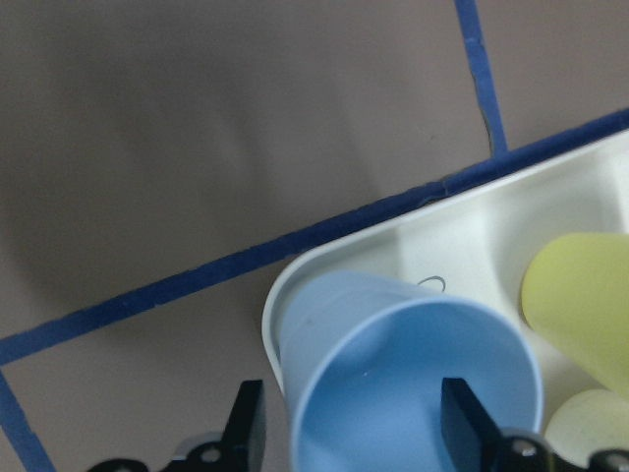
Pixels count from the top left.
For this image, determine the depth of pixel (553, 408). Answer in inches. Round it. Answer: It's roughly 9 inches from the lens.
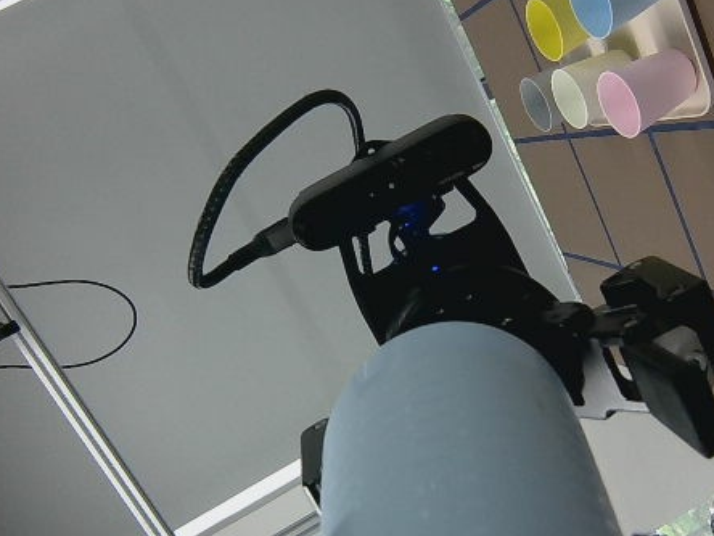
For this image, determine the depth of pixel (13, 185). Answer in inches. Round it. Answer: It's roughly 86 inches from the lens.
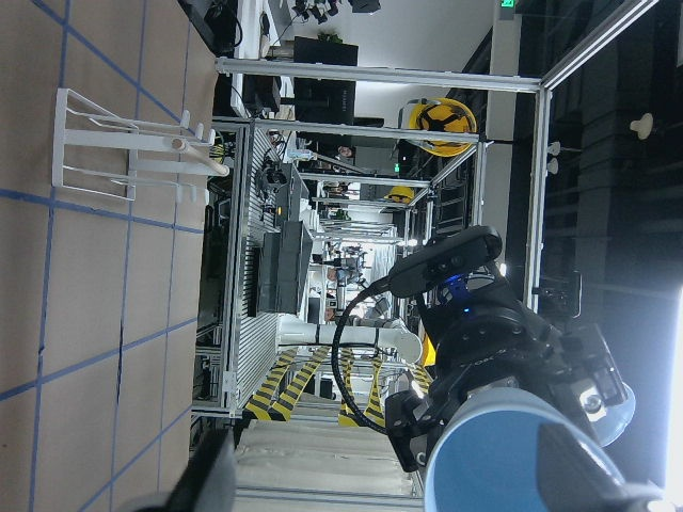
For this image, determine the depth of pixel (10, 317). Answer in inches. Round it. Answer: It's roughly 23 inches from the lens.
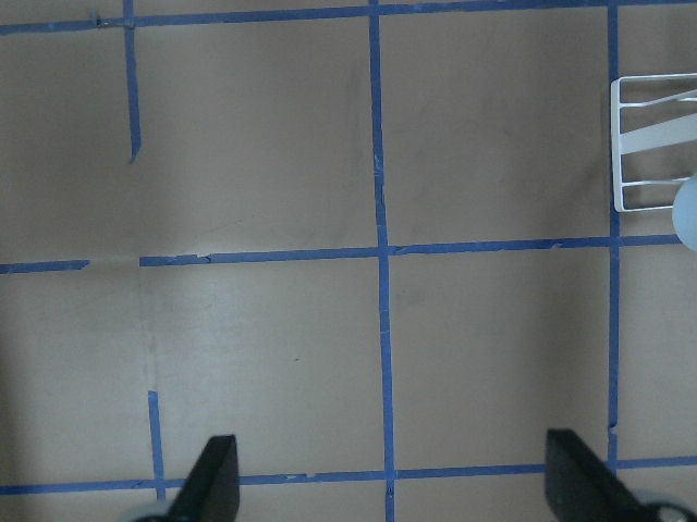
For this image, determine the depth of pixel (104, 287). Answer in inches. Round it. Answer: It's roughly 21 inches from the lens.
